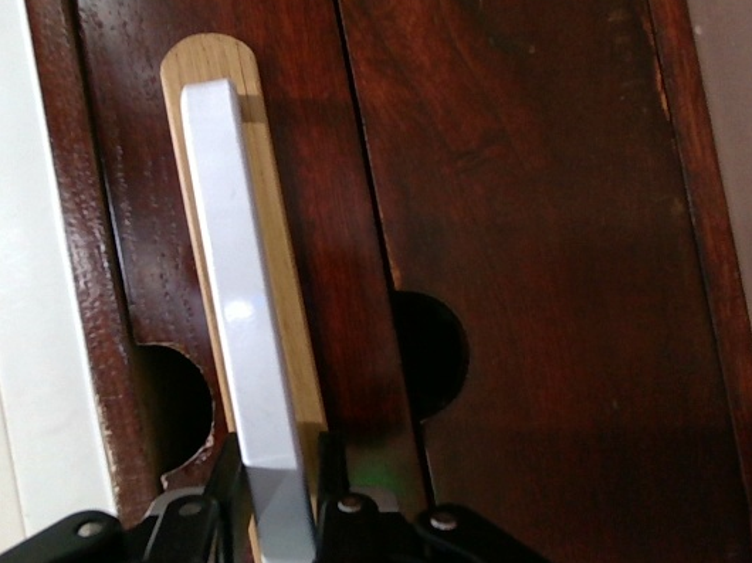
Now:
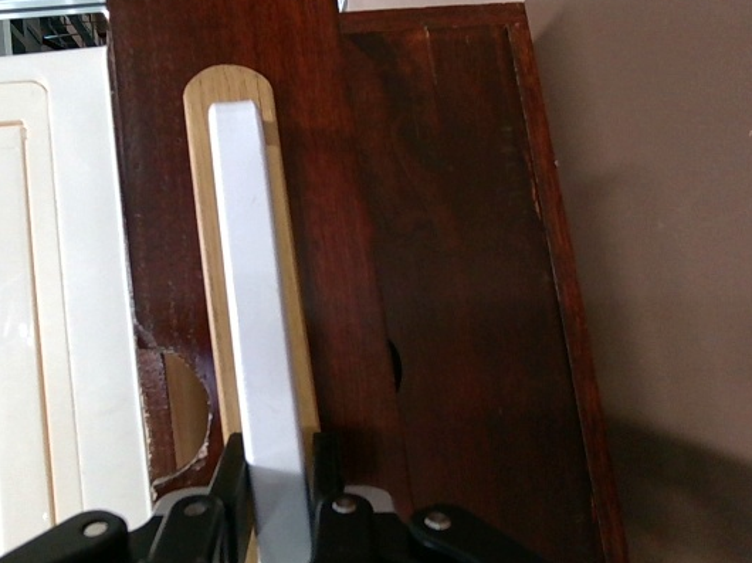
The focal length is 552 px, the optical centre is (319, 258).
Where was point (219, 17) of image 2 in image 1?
moved
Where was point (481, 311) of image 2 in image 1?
[583, 260]
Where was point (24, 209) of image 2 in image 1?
out of view
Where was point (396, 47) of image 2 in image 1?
out of view
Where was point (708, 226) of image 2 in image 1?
out of view
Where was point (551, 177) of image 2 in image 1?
[684, 55]
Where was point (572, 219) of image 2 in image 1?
[721, 115]
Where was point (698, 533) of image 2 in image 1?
out of view
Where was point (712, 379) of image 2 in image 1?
out of view
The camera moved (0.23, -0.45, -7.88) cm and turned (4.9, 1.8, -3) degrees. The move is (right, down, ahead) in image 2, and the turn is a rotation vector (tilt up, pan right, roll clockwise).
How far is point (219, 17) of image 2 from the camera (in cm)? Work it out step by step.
In image 1: it moved, so can't triangulate
Depth ≈ 17.6 cm
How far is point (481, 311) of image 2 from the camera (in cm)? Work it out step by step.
In image 1: (583, 260)
Lens distortion: small
Corrected for the turn = (583, 260) rotated by (-4.9, -1.8, 3) degrees = (562, 320)
Parallax in x = 562 − 481 = 81 px
Pixels from centre = 562 − 319 = 243 px
Depth = (focal length × move right − pixels from centre × move ahead) / parallax = (552 × 0.23 − 243 × (-7.88)) / 81 = (126.96 − (-1914.84)) / 81 = 2041.8 / 81 = 25.2 cm
